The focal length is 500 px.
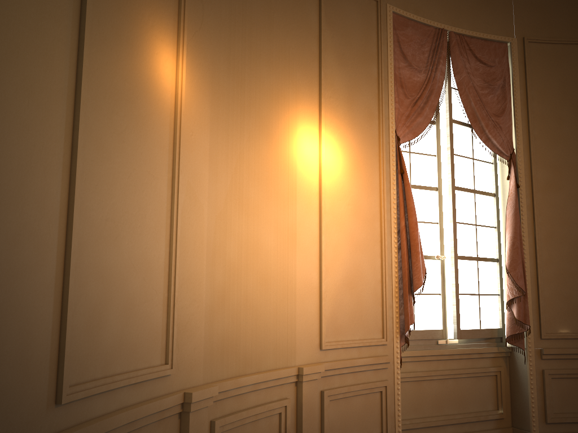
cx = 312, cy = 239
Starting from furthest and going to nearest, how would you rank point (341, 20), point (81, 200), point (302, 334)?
point (341, 20) > point (302, 334) > point (81, 200)

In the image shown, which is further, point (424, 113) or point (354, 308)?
point (424, 113)

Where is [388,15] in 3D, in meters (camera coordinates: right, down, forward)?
(0.64, -1.87, 4.18)

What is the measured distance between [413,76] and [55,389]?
12.0 feet

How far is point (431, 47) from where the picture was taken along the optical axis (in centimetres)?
442

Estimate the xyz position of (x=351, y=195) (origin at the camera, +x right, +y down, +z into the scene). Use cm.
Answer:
(29, -32, 370)

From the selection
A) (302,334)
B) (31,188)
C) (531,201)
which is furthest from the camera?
(531,201)

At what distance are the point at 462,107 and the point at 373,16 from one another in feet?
3.95

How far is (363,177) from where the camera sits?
3808 millimetres

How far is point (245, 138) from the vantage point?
2866 mm

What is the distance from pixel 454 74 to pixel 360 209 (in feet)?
5.71

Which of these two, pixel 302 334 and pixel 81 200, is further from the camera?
pixel 302 334

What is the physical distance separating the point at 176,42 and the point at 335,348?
2120 mm

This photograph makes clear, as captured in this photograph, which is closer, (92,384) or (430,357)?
(92,384)

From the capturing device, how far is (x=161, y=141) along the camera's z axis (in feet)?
7.14

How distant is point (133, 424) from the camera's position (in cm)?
188

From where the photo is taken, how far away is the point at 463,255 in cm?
442

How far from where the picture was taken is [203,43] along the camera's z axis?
255cm

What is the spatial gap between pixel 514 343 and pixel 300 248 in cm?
238

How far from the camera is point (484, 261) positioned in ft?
14.9

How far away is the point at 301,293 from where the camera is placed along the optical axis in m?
3.22

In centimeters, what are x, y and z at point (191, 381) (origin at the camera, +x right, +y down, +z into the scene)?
(-56, 66, 232)

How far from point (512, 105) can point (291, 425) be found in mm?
3542
